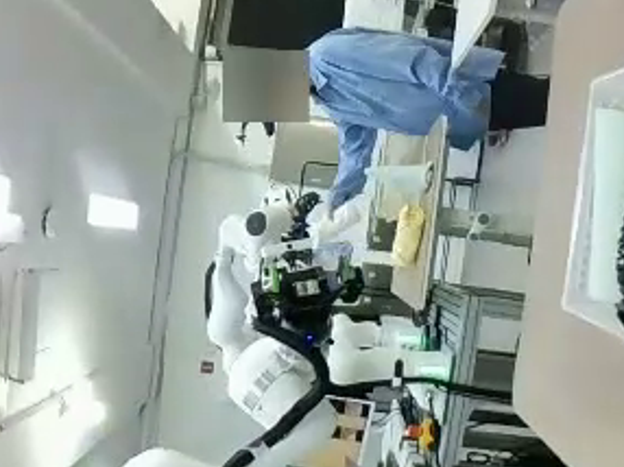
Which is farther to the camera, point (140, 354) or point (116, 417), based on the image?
point (140, 354)

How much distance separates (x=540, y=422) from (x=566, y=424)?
0.321 feet

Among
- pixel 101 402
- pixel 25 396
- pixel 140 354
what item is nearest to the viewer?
pixel 25 396

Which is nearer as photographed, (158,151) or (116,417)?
(116,417)

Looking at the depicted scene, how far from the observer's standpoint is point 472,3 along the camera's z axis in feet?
6.687

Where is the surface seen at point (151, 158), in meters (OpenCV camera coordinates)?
(-1.095, -0.520, 5.327)

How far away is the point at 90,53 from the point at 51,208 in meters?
0.908

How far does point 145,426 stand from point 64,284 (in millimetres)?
1750

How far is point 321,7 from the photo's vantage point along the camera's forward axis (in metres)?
5.785

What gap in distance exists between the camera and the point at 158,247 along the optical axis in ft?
18.329

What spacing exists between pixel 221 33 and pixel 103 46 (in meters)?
1.678

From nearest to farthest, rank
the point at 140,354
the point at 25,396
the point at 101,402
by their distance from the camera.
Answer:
the point at 25,396
the point at 101,402
the point at 140,354

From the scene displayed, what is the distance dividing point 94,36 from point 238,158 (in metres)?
1.904

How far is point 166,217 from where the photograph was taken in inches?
224.76

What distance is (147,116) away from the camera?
17.086ft

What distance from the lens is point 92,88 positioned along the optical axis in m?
4.180

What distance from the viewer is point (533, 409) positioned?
3.275 ft

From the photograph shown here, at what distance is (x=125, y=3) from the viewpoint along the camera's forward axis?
4.521 metres

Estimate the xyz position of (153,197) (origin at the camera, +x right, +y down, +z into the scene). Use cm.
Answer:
(-110.4, -25.6, 545.1)

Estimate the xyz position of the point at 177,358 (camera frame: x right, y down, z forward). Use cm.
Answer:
(-95.6, 88.9, 552.8)

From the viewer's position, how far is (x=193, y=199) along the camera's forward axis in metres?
5.801

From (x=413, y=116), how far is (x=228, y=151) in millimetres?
3681

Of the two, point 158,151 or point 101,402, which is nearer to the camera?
point 101,402
